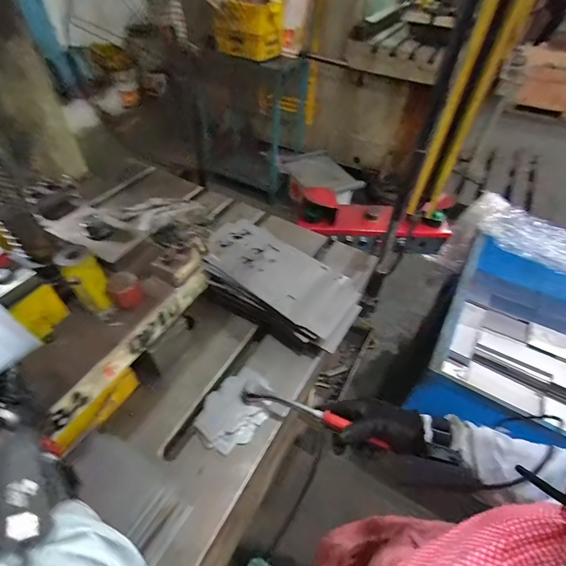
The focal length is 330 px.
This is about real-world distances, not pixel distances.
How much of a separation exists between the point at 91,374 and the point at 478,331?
142.5 centimetres

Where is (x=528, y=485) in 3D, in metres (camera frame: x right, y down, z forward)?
(0.269, 0.222, 0.366)

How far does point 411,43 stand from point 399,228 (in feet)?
5.22

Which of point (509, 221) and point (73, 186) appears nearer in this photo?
point (73, 186)

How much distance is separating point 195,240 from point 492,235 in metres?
1.34

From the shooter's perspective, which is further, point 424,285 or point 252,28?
point 252,28

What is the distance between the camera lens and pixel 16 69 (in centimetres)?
70.0

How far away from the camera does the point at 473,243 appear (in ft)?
4.65

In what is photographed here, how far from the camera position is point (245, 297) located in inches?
24.11

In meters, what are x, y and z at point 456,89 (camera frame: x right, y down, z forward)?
(0.340, -0.381, 0.657)

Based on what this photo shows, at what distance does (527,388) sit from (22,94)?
179.0cm

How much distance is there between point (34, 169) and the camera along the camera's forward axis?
2.601 feet

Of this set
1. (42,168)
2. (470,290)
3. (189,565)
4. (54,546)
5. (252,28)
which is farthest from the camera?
(252,28)

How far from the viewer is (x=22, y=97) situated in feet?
2.40

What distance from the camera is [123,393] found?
491 millimetres

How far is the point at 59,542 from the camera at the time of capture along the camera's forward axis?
22.4 centimetres

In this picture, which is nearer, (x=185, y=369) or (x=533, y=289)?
(x=185, y=369)

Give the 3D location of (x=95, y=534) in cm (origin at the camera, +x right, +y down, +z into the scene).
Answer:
(-13.5, 18.2, 24.1)

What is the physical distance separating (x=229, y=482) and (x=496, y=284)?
4.983 ft

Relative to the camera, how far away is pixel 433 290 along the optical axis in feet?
5.38

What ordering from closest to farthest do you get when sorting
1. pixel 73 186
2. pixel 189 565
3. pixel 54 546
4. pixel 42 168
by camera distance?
pixel 54 546, pixel 189 565, pixel 73 186, pixel 42 168

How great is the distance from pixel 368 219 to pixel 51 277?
106.8cm

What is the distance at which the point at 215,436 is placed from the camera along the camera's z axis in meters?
0.48
